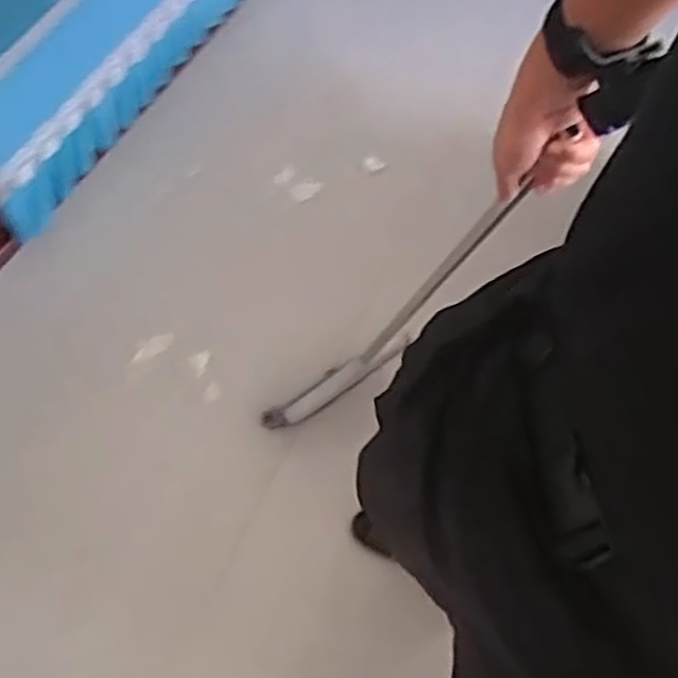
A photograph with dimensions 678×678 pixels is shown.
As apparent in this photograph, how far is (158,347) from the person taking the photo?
154.5cm

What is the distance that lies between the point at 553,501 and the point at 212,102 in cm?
179.5

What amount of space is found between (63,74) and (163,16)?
315 millimetres

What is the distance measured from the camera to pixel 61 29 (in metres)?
1.408

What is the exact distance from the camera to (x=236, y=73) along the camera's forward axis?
1.995m

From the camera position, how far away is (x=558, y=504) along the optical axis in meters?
0.377

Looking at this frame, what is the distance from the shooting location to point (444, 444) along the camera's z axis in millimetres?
472

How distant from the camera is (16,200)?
150.7 cm

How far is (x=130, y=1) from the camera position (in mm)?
1550

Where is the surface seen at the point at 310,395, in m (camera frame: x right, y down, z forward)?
(-0.061, 0.105, 1.403)

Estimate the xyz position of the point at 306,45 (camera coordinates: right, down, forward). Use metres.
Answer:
(-0.103, -0.788, 2.095)

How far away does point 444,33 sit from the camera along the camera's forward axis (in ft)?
7.278

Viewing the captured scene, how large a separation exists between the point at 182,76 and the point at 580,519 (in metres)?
1.764

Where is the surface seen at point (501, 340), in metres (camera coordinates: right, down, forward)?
(0.086, 0.002, 0.441)

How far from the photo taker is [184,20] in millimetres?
1748
